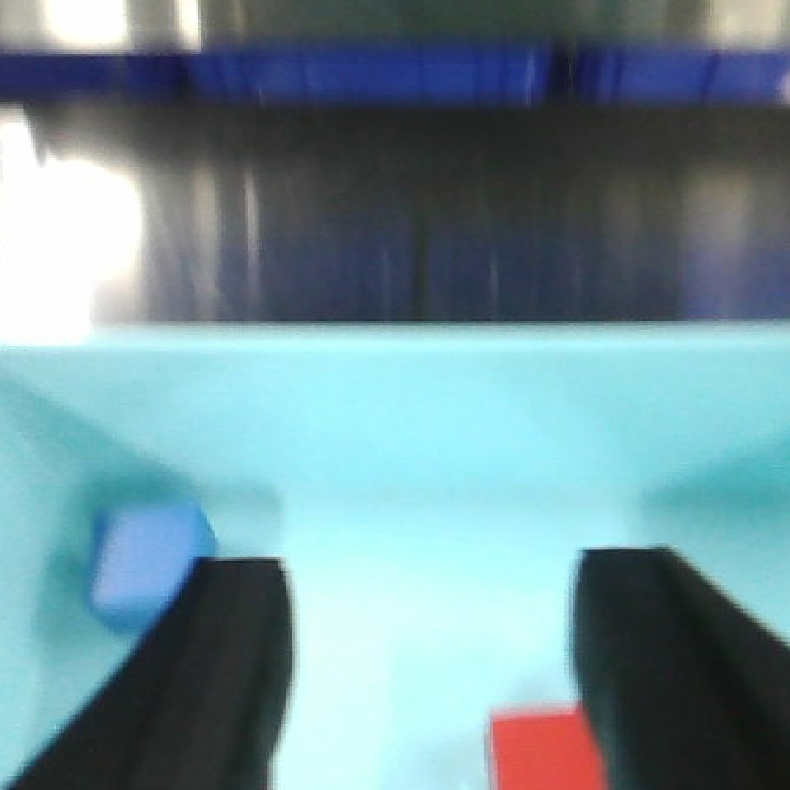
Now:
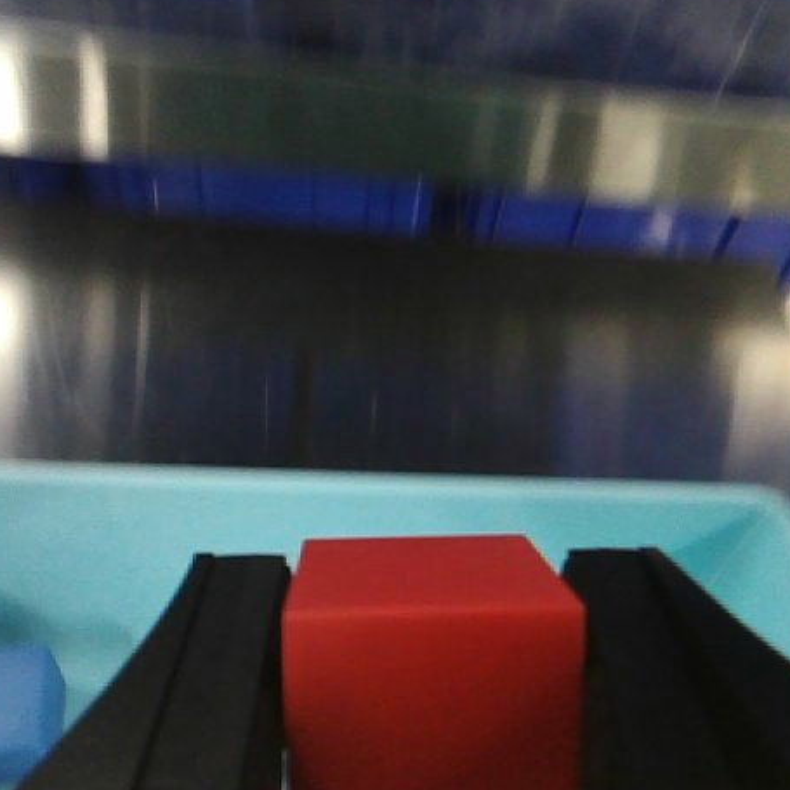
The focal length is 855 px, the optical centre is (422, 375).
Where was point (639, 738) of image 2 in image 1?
on the gripper
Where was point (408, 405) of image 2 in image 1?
[537, 268]
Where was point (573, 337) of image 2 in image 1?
[715, 187]
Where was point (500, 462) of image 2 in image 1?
[640, 321]
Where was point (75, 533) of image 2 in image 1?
[211, 385]
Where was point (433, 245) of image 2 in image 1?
[553, 103]
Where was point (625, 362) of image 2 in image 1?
[776, 209]
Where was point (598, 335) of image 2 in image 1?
[742, 183]
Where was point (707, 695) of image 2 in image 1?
on the gripper
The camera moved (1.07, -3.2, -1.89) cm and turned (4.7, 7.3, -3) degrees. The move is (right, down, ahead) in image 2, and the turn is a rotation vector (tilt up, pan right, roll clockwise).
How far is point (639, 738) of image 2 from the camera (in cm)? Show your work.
Match in image 1: it moves with the camera, so can't triangulate
Depth by eye ≈ 7.5 cm
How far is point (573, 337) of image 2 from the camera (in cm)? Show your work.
Match in image 1: (715, 187)
Lens distortion: small
Without the rotation = (715, 187) rotated by (-4.7, -7.3, 3) degrees = (602, 277)
Shift in y = 277 - 337 = -60 px
Pixels from centre = 277 - 375 = -98 px
Depth = (focal length · move down - pixels from centre · move ahead) / shift = (855 · (-3.2) - (-98) · (-1.89)) / (-60) = (-2736 - 185.22) / (-60) = -2921.22 / (-60) = 48.7 cm
